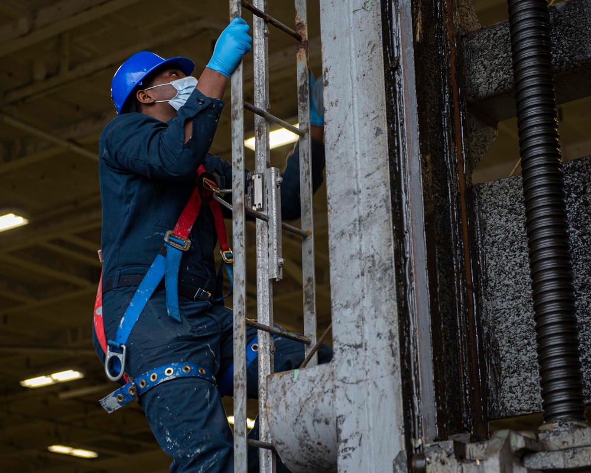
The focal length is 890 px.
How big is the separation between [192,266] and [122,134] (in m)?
0.61

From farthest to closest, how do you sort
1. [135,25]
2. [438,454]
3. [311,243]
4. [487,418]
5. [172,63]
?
[135,25], [172,63], [311,243], [487,418], [438,454]

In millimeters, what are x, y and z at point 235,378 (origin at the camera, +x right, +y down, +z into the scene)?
(-197, 467, 2926)

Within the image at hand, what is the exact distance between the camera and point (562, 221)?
2.60 meters

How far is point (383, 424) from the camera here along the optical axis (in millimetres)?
2504

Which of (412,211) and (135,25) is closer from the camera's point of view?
(412,211)

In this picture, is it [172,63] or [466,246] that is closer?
[466,246]

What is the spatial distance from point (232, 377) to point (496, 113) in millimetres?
1497

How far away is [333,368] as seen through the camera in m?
2.71

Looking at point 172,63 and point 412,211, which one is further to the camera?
point 172,63

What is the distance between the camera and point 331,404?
267 cm

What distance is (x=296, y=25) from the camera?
3797mm

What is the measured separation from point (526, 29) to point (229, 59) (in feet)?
3.78

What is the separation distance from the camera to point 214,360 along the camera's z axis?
3492 mm

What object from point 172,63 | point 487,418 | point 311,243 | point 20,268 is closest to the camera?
point 487,418

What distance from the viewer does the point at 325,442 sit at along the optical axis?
269 centimetres

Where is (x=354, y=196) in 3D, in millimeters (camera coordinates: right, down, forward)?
(183, -124, 2779)

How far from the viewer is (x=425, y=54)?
2973mm

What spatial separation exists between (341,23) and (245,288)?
0.94 metres

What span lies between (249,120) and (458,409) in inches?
342

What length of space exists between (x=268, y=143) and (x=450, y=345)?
3.69 feet

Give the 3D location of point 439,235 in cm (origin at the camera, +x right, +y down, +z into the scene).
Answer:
(45, 0, 278)

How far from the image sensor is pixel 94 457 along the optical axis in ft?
73.8
